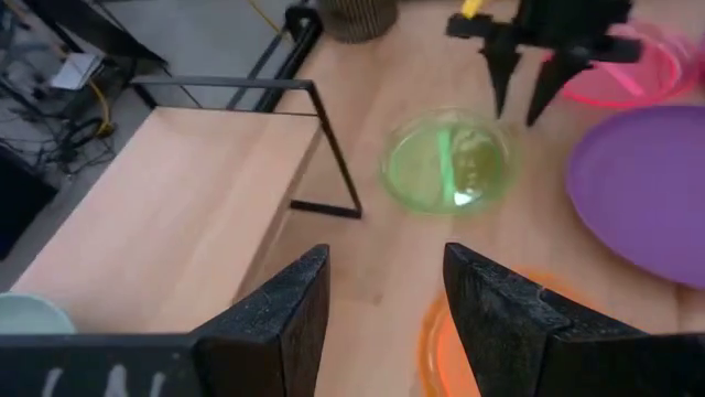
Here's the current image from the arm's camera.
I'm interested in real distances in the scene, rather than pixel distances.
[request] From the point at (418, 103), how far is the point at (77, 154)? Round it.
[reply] about 2.5 m
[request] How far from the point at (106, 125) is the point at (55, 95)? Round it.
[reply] about 0.6 m
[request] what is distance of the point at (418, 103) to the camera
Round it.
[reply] about 0.5 m
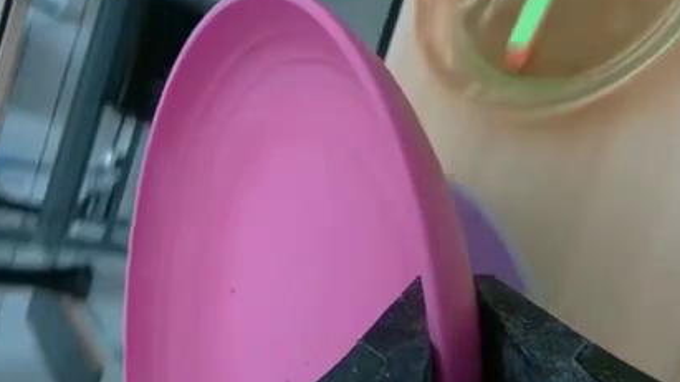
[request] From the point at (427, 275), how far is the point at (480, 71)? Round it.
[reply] about 0.2 m
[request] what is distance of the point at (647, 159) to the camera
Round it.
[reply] about 0.2 m
